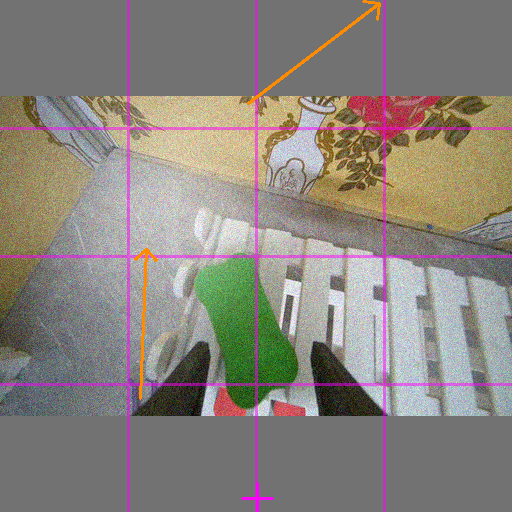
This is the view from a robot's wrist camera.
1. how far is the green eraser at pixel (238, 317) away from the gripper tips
2.0 cm
